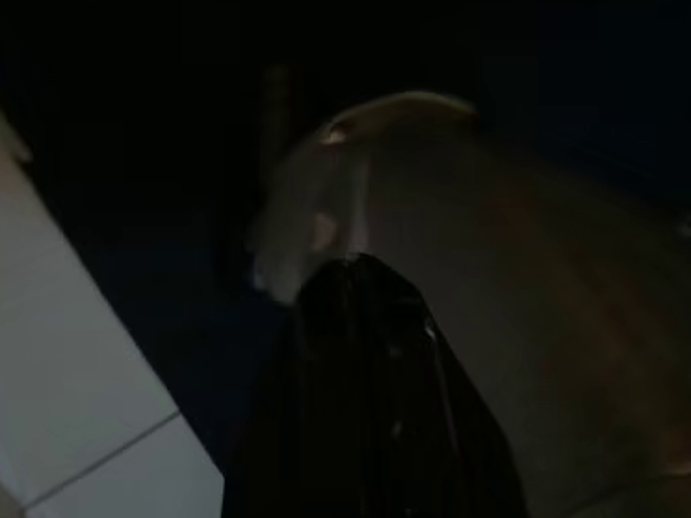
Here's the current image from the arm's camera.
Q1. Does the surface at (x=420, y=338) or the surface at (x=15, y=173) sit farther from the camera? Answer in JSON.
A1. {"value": "surface at (x=15, y=173)"}

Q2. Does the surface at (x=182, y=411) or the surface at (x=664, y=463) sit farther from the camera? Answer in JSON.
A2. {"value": "surface at (x=182, y=411)"}

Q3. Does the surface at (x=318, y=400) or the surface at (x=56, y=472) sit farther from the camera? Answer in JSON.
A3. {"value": "surface at (x=56, y=472)"}

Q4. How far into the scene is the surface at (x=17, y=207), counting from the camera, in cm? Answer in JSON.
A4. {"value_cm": 58.9}

